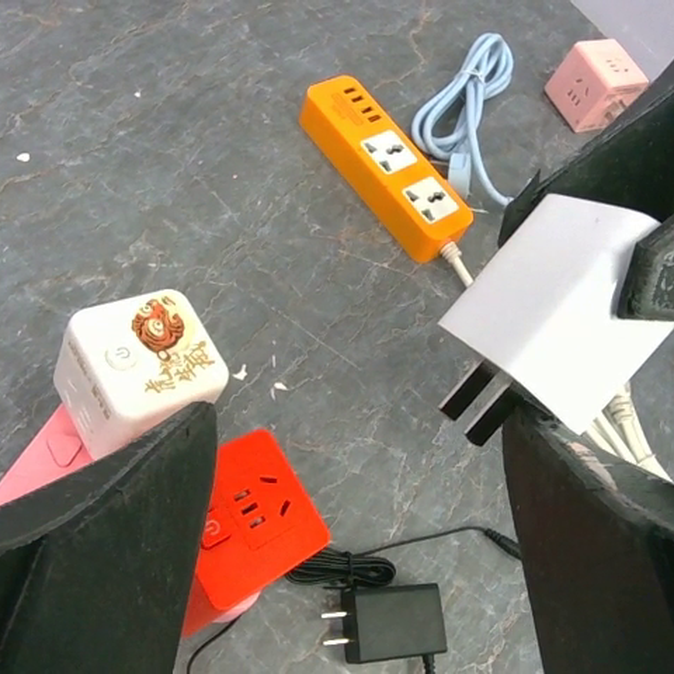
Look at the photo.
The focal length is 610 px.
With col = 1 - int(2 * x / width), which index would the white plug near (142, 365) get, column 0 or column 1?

column 1

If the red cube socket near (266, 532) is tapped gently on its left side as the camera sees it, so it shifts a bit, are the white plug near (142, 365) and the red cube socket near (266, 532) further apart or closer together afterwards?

further apart

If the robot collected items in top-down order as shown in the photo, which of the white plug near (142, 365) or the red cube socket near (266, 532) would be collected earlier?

the white plug

